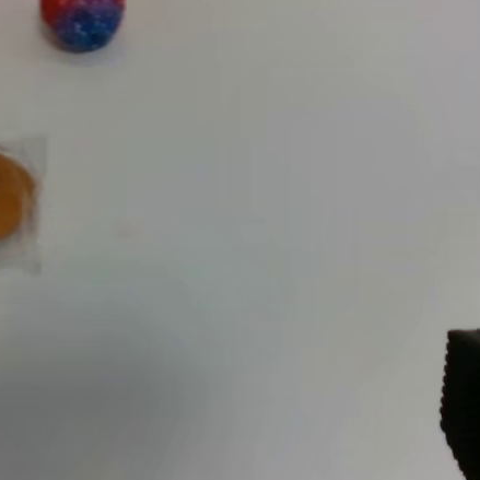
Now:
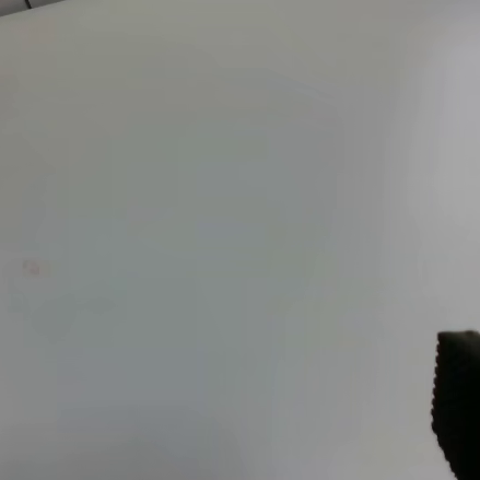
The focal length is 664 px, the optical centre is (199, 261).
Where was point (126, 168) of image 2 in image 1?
[249, 167]
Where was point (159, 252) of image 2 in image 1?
[247, 267]
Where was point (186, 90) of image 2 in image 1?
[338, 105]
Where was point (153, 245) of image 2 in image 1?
[245, 259]
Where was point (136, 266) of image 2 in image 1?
[221, 273]
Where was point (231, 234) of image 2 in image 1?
[322, 278]
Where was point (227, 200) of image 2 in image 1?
[332, 241]
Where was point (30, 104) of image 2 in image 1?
[184, 59]
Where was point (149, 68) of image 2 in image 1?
[311, 66]
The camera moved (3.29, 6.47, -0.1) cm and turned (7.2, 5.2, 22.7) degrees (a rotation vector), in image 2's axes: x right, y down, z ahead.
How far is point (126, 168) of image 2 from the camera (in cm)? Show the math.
Match in image 1: (249, 167)
Lens distortion: small
Corrected for the turn = (249, 167) rotated by (-7.2, -5.2, -22.7) degrees = (166, 249)
Shift in y = 249 - 168 = 81 px
Pixels from centre = 249 - 261 = -12 px
Depth = (focal length * move down - pixels from centre * move ahead) / shift = (664 * 6.47 - (-12) * (-0.1)) / 81 = (4296.08 - 1.2) / 81 = 4294.88 / 81 = 53.0 cm
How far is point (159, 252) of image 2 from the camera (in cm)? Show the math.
Match in image 1: (247, 267)
Lens distortion: small
Corrected for the turn = (247, 267) rotated by (-7.2, -5.2, -22.7) degrees = (203, 341)
Shift in y = 341 - 252 = 89 px
Pixels from centre = 341 - 261 = 80 px
Depth = (focal length * move down - pixels from centre * move ahead) / shift = (664 * 6.47 - 80 * (-0.1)) / 89 = (4296.08 - (-8)) / 89 = 4304.08 / 89 = 48.4 cm
